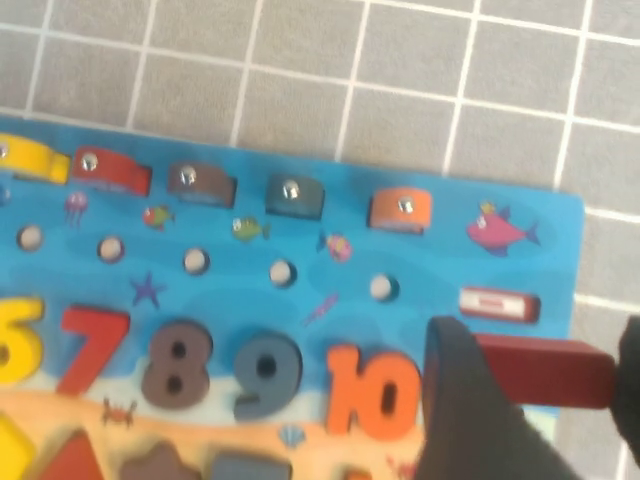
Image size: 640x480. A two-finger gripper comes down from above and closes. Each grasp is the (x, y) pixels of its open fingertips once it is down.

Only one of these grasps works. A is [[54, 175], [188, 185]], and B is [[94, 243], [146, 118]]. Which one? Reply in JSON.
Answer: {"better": "B", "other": "blocked"}

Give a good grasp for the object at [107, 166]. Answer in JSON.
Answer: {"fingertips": [[88, 215], [144, 138]]}

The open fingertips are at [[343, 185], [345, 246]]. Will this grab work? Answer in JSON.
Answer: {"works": false, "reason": "slips"}

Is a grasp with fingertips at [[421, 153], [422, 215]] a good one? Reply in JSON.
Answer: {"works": false, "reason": "finger_hits_object"}

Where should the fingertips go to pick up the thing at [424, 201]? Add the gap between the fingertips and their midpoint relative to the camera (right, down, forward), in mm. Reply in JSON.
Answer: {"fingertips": [[394, 257], [397, 178]], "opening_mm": 34, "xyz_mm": [36, -13, 260]}

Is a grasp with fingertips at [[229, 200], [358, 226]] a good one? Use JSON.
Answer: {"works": false, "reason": "blocked"}

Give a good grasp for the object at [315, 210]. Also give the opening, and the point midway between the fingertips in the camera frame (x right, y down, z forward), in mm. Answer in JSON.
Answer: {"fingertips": [[289, 242], [303, 163]], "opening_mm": 35, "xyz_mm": [-7, -19, 262]}

